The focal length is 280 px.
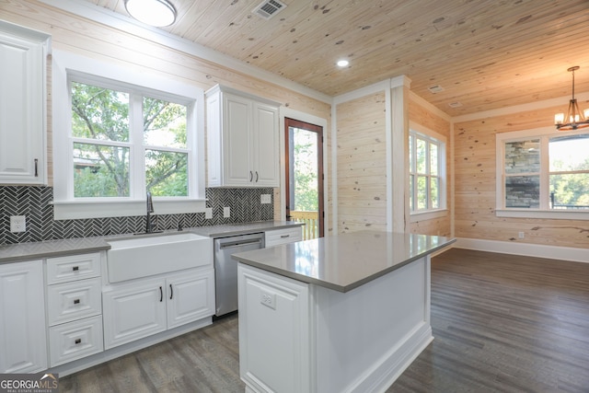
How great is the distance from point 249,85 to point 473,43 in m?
2.62

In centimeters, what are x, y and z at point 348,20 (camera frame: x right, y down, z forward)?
(51, -168, 269)

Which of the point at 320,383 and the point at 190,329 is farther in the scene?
the point at 190,329

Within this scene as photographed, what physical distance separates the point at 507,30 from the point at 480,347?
119 inches

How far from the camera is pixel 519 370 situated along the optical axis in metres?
1.97

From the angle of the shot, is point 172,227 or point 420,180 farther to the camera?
point 420,180

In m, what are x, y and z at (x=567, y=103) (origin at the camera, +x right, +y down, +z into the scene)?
(4.83, -1.64, 4.99)

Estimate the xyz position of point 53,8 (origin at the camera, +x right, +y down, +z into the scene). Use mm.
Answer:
(-1962, -1530, 2301)

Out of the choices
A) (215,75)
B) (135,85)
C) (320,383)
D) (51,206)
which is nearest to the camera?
(320,383)

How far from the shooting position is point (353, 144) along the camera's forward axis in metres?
4.55

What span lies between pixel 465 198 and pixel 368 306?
222 inches

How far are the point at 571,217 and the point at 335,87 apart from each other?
15.7 feet

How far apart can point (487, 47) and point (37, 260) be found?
4.60 m

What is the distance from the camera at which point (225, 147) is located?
3.08 meters

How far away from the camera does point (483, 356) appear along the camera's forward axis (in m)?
2.14

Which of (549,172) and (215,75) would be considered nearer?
(215,75)

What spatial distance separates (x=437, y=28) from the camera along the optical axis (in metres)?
2.82

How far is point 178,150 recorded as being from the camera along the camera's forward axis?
3.10m

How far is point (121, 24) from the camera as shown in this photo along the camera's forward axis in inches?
103

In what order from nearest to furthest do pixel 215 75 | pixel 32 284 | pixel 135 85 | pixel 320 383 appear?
pixel 320 383 < pixel 32 284 < pixel 135 85 < pixel 215 75

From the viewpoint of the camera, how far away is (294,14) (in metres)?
2.60

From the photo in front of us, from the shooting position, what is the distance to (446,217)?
6121 millimetres

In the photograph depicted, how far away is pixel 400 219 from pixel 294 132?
6.62 feet
